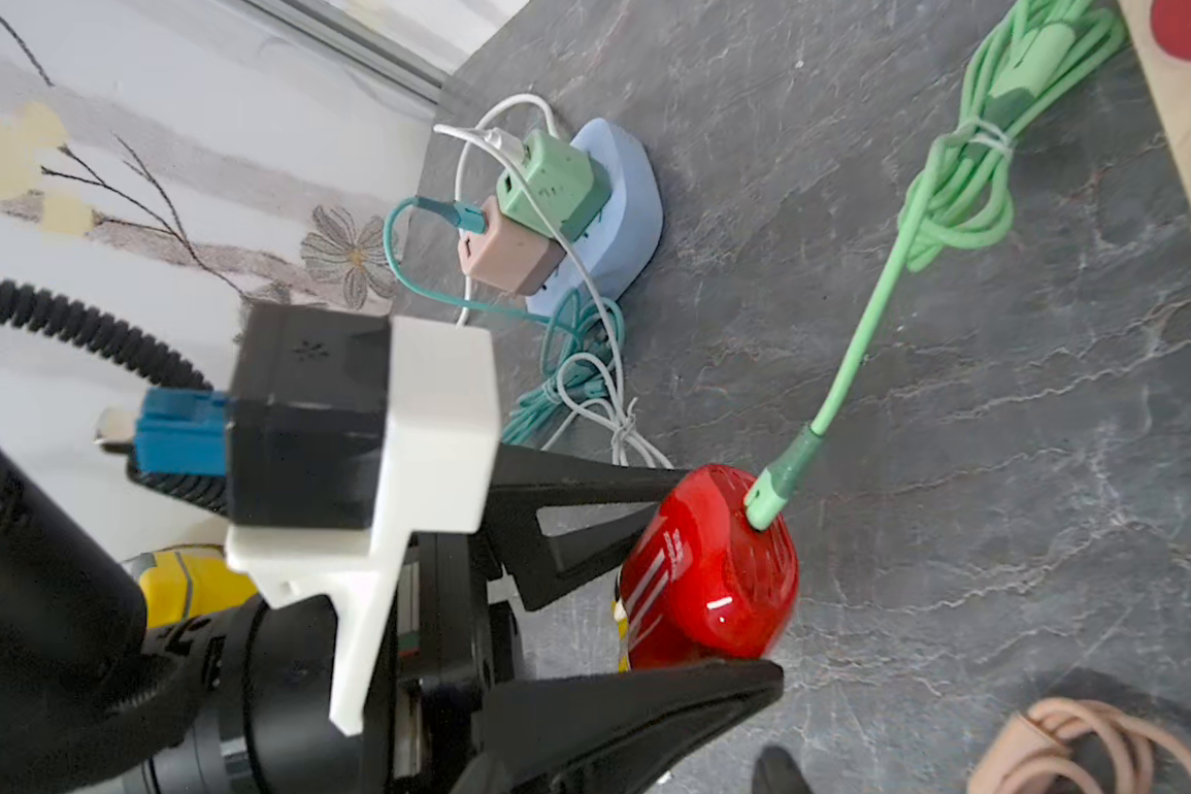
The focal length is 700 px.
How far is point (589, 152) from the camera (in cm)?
39.3
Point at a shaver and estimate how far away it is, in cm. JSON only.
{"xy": [704, 584], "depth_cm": 17.0}
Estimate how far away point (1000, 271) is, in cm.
22.4
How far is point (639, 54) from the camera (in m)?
0.43
